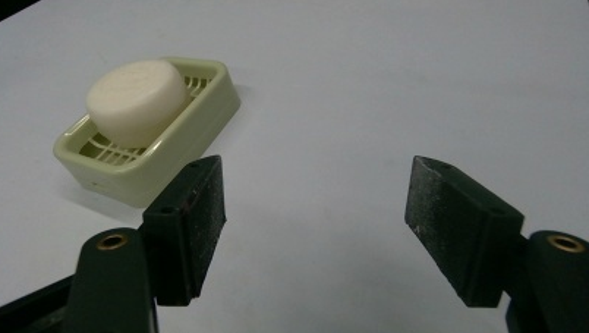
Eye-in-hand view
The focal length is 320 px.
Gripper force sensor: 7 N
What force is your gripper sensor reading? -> 7 N
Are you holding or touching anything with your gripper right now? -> No, my gripper is open with nothing between its fingers.
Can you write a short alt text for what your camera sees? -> A white bar of soap rests in a pale green dish on a white surface, beyond a robot's open black gripper.
From where this photo was taken, how far away is the spot at [340, 169]? -> about 8.0 inches
which of the soap at [136, 101] and the spot at [106, 60] does the camera see from farther away -> the spot at [106, 60]
From where this photo was taken, how far away is the spot at [500, 189]? -> about 7.0 inches
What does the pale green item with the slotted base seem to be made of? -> Plastic
